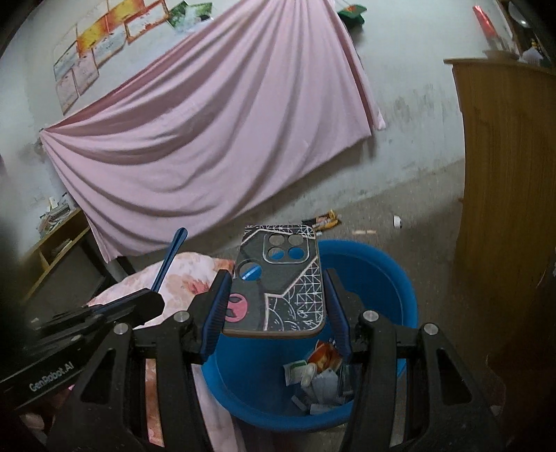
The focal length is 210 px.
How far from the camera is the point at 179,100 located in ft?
2.767

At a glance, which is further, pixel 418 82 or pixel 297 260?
pixel 418 82

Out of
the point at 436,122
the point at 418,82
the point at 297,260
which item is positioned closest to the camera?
the point at 297,260

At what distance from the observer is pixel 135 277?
35.0cm

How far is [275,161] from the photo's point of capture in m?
1.004

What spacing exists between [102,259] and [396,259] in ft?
6.272

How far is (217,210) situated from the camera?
1.068 m

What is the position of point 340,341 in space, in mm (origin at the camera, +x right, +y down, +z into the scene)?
(27, 48, 73)

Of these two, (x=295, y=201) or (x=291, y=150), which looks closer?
(x=291, y=150)

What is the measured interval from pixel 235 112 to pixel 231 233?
68.9cm

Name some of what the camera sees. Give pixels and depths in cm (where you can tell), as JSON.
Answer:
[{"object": "shelf", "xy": [58, 240]}, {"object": "black phone case", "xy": [278, 281], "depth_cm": 11.1}, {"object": "pink sheet", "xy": [208, 131], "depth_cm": 93.4}, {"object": "blue bucket", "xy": [392, 274], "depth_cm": 22.1}]

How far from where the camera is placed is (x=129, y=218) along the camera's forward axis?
3.295 ft

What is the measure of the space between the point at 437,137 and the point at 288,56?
111.4cm

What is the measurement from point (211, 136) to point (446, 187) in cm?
138.2

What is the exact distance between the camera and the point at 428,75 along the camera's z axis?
860 millimetres

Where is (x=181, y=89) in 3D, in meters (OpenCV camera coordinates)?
(-0.445, -0.635, 0.812)

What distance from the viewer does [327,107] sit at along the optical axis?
2.977 feet

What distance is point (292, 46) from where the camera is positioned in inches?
29.75
